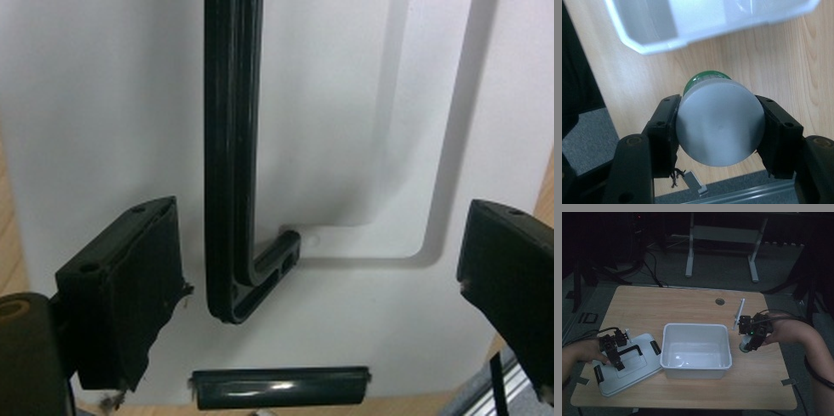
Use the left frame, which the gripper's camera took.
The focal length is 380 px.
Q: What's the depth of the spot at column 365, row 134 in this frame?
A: 125 mm
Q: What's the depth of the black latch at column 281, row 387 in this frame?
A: 149 mm
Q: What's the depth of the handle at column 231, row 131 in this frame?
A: 77 mm
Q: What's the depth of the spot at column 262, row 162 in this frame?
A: 125 mm
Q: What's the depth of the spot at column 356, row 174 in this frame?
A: 129 mm
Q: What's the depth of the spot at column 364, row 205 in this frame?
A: 133 mm
